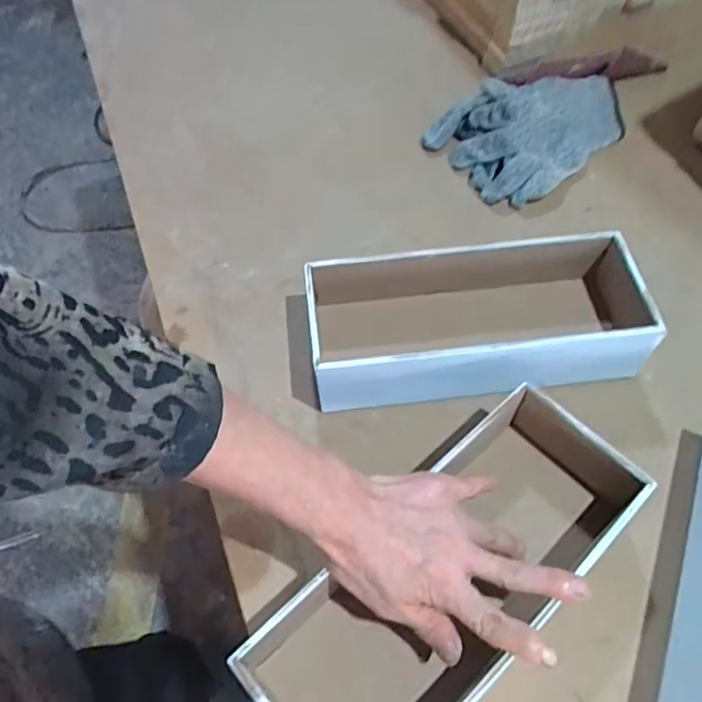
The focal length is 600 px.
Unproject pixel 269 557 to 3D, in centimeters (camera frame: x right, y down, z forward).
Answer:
(-5.6, 14.3, 41.5)

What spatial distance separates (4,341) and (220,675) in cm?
97.7

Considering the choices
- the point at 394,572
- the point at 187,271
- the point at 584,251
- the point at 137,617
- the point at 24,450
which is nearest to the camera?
the point at 24,450

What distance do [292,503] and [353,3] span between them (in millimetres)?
741

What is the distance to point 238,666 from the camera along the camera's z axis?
0.324 m

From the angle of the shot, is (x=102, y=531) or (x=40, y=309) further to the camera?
(x=102, y=531)

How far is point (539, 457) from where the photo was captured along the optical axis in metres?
0.441

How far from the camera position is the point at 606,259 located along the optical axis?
0.499m

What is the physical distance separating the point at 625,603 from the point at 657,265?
0.317m

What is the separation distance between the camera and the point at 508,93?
60.5 centimetres

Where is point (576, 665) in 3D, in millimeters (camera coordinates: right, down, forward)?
(141, 197, 374)

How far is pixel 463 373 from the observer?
0.450 metres

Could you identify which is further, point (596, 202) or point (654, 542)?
point (596, 202)

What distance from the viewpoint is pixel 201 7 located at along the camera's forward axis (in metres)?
0.776

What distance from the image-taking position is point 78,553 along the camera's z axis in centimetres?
114.4

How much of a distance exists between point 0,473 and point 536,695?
329 millimetres

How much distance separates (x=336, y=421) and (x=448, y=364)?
103mm

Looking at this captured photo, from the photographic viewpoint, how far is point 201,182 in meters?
0.670

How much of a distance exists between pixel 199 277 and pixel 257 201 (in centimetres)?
14.8

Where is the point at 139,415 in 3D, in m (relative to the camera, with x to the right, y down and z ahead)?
(-0.088, 0.027, 0.251)

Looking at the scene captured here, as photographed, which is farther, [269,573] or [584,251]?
[584,251]

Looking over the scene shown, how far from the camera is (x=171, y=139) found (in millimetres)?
676

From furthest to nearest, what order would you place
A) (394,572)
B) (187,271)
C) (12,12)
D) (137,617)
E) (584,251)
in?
(12,12) > (137,617) > (187,271) > (584,251) > (394,572)
